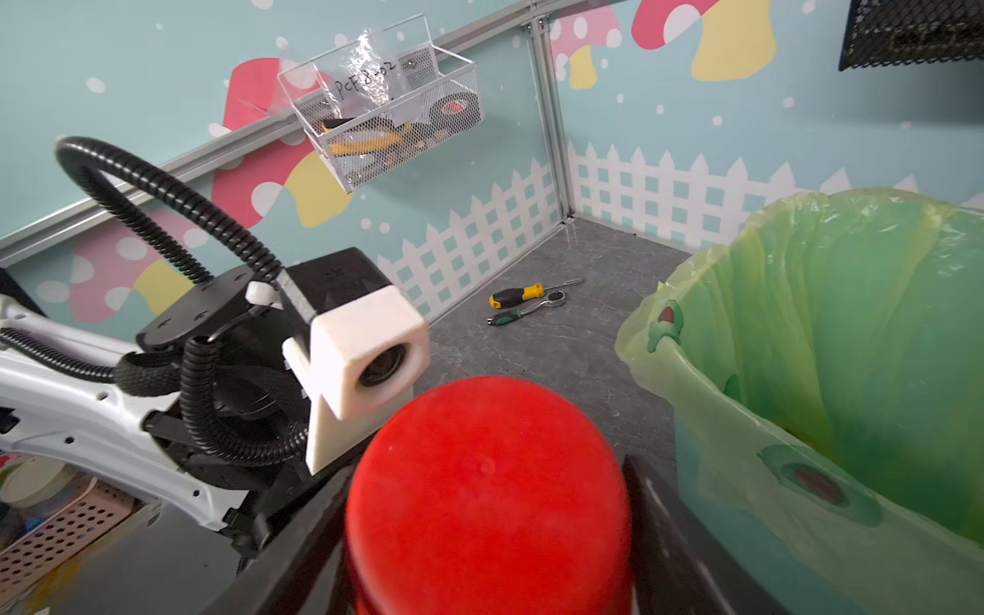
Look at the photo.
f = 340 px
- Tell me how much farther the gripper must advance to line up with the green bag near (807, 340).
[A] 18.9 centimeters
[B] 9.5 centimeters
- [A]
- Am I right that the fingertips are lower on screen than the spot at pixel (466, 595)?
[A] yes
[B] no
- [B]
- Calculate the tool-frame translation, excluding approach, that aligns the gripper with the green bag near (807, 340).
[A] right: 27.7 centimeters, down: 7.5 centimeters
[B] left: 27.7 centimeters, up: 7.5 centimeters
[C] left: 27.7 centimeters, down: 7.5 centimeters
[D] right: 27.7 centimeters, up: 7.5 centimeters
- [A]
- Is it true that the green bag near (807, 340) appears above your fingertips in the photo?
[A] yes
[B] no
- [A]
